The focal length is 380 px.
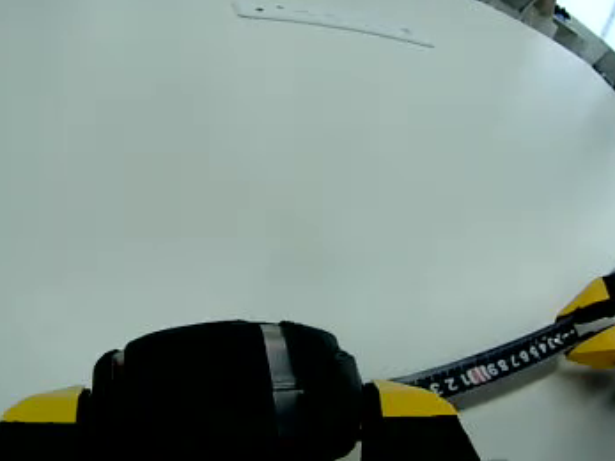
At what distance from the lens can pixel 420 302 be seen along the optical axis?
0.211 metres

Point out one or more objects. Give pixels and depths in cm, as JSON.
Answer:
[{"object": "case", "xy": [229, 403], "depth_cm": 8.1}]

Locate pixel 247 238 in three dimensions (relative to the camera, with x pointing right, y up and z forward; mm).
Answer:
(-33, -4, 203)

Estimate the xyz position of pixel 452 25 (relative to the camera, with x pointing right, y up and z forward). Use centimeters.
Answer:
(30.9, 39.7, 63.3)

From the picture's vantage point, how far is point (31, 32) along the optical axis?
274 millimetres

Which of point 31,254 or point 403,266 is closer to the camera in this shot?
point 31,254

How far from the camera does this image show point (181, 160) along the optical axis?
22.4 centimetres

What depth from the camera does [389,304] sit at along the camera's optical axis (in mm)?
205

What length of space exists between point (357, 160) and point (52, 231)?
20.8 cm

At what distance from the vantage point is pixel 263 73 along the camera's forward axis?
312 millimetres

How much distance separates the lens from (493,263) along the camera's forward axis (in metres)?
0.249

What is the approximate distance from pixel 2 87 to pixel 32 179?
12.7 cm

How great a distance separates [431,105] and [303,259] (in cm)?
25.4

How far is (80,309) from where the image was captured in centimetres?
15.1

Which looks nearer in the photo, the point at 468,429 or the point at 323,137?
the point at 468,429

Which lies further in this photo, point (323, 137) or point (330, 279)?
point (323, 137)

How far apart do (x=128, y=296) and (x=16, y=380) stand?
70 millimetres

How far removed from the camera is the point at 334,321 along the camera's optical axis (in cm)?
18.8
